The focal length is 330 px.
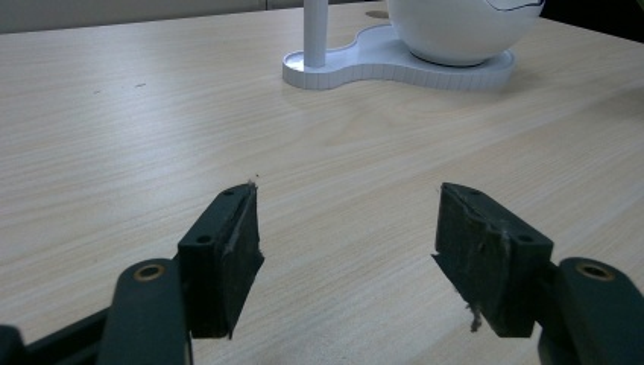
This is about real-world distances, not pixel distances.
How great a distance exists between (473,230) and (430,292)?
6.8cm

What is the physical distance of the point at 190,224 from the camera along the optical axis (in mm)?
162

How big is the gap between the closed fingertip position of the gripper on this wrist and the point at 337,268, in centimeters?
4.6

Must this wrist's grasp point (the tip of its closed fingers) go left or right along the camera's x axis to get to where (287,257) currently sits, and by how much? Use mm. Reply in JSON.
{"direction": "left", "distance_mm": 25}

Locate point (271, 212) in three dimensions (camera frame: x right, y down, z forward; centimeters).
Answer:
(-2.6, 1.5, 17.1)

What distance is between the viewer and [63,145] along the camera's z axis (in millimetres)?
206

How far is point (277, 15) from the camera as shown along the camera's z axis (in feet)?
1.550

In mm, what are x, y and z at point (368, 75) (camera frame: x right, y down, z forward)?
(43, -100, 307)

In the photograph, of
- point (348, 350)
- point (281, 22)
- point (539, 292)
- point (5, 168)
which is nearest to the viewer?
point (539, 292)

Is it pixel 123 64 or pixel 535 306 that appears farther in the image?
pixel 123 64

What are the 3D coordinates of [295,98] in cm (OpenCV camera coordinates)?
(-2.2, -7.0, 27.4)

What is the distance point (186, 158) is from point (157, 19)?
4.985 ft

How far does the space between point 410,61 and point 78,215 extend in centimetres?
28.5

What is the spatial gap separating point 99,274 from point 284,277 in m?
0.078

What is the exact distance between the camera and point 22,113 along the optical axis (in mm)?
232

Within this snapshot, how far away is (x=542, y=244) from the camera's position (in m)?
0.068

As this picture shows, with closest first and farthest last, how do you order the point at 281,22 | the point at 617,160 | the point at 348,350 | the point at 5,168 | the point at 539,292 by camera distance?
the point at 539,292 → the point at 348,350 → the point at 5,168 → the point at 617,160 → the point at 281,22

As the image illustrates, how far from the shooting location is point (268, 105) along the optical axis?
26.1 cm

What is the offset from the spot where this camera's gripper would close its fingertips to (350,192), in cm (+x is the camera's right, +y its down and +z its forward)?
(0.6, -0.2, 7.3)

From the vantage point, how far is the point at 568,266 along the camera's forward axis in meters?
0.064

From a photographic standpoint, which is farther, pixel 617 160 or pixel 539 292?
pixel 617 160

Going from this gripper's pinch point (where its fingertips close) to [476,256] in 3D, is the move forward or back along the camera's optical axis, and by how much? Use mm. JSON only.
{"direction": "back", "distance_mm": 32}

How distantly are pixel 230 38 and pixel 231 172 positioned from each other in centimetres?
25.8

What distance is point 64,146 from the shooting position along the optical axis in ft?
0.672

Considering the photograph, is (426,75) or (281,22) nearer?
(426,75)

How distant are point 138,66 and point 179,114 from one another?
0.112 meters

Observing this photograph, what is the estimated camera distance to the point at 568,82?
0.332 m
